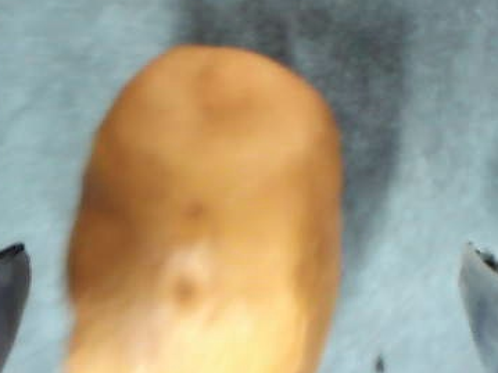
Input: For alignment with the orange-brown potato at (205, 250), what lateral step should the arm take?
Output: 1 cm left.
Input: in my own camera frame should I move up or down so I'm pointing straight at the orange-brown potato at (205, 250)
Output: The answer is up.
